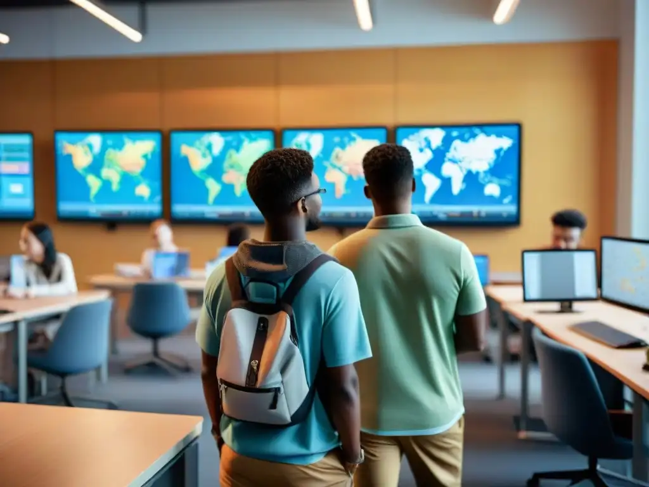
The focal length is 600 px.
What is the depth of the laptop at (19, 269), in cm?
459.8
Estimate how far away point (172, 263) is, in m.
5.703
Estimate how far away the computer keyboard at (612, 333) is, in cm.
287.1
